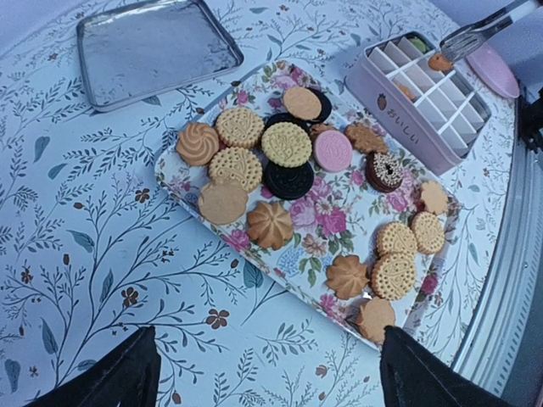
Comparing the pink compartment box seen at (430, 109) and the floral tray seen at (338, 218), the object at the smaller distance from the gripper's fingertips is the floral tray.
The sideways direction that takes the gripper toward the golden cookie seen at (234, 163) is left.
